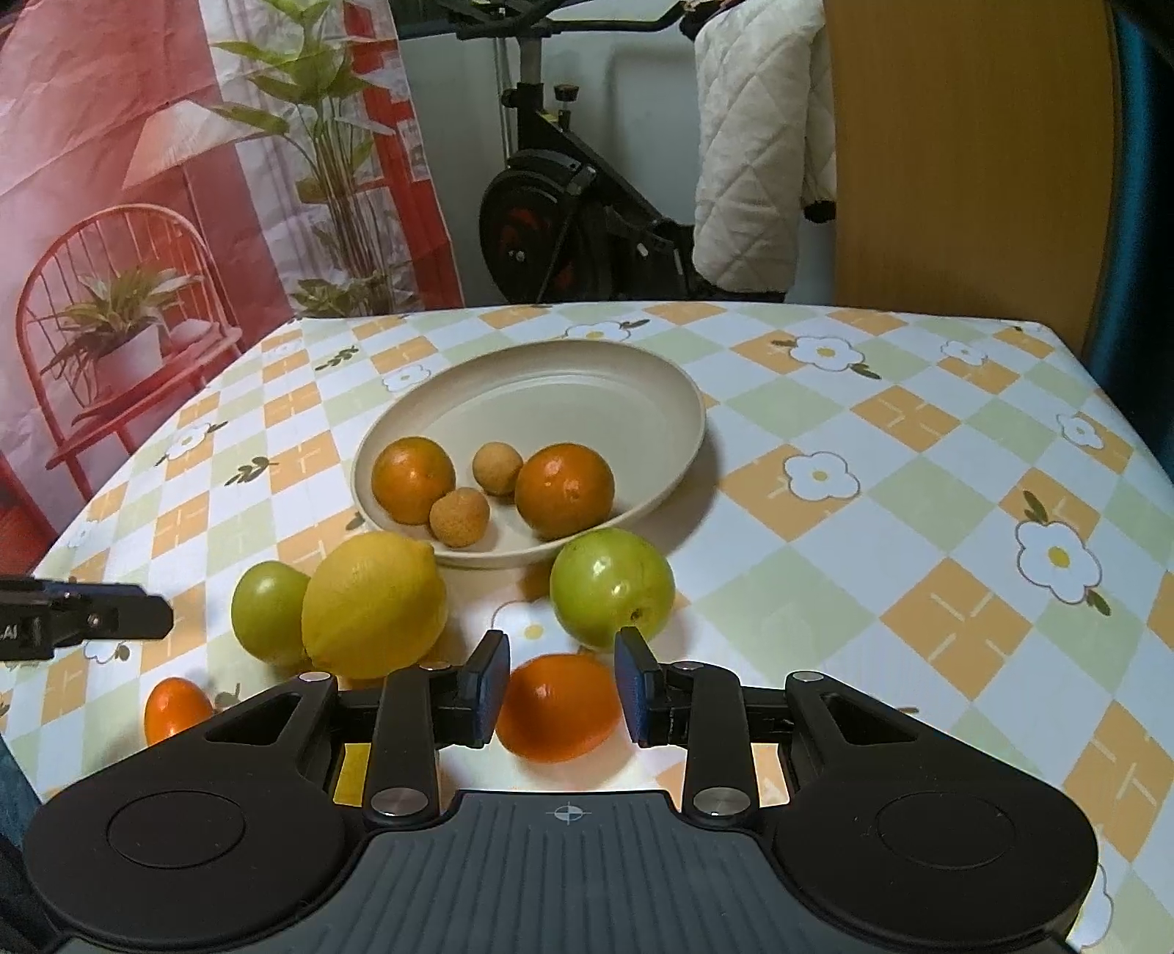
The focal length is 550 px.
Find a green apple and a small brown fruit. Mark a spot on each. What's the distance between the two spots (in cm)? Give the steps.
Green apple: at (609, 577), depth ≈ 19.1 cm
Small brown fruit: at (458, 518), depth ≈ 25.4 cm
Difference in the image plane ≈ 6.8 cm
Depth difference = 25.4 - 19.1 = 6.3 cm
Straight-line distance = √(difference in the image plane² + depth difference²) = √(6.8² + 6.3²) = 9.3 cm
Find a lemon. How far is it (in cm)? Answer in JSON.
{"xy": [373, 607], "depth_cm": 19.3}
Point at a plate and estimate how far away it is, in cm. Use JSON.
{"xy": [617, 398], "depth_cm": 33.2}
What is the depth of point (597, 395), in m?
0.34
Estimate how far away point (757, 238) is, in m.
0.69
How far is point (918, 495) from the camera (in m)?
0.24
